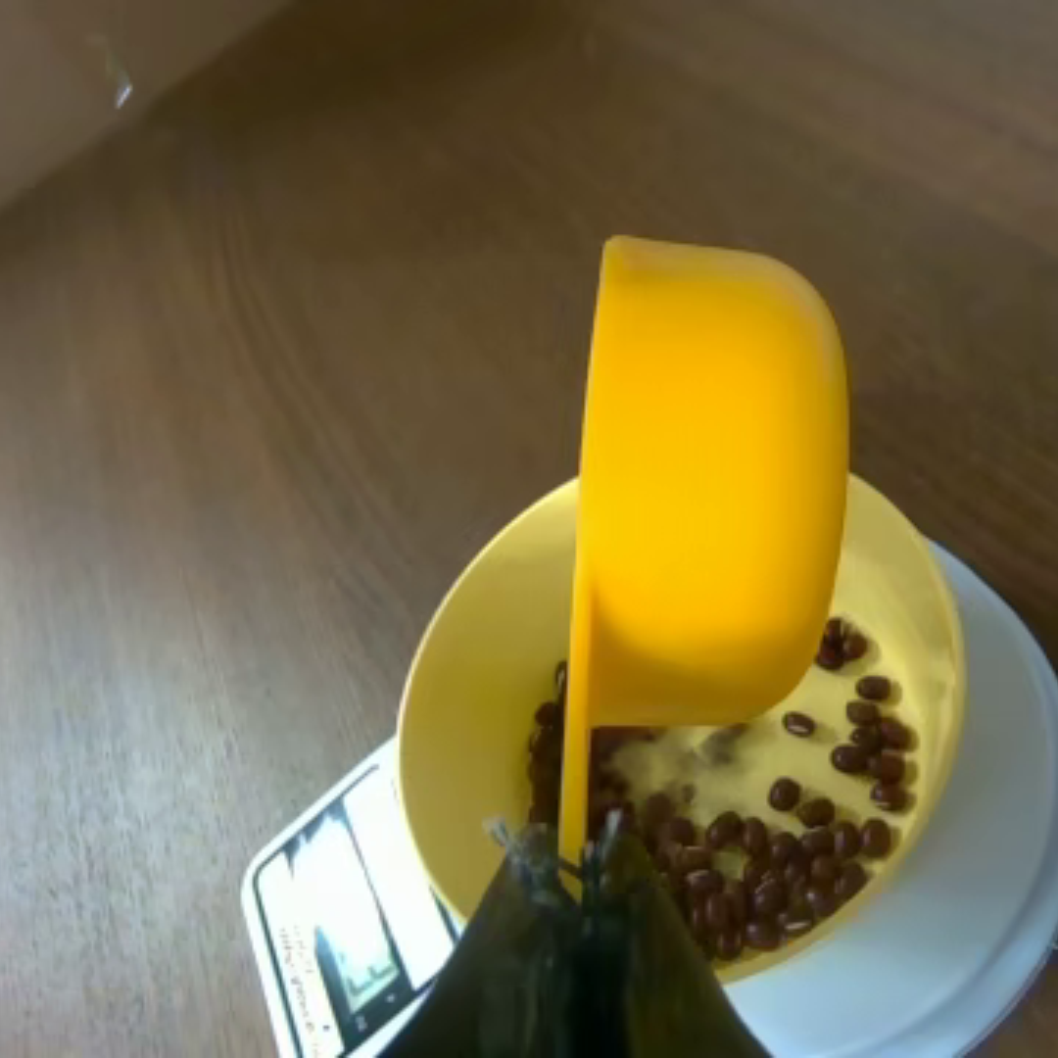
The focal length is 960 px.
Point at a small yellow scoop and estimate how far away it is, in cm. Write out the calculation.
Pixel: (712, 442)
Endpoints: (578, 546), (836, 562)
Size in pixels = √((836 - 578)² + (562 - 546)²) = 258 px
Actual size ≈ 2.9 cm
Depth = focal length · actual size / size in pixels = 960 · 2.9 / 258 = 10.8 cm
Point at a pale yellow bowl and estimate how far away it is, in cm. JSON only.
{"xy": [492, 648], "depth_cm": 23.4}
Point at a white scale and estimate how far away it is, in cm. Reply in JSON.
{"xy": [915, 980], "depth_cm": 18.7}
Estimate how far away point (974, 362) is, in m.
0.32
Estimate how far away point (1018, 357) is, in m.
0.31
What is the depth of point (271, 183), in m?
0.61
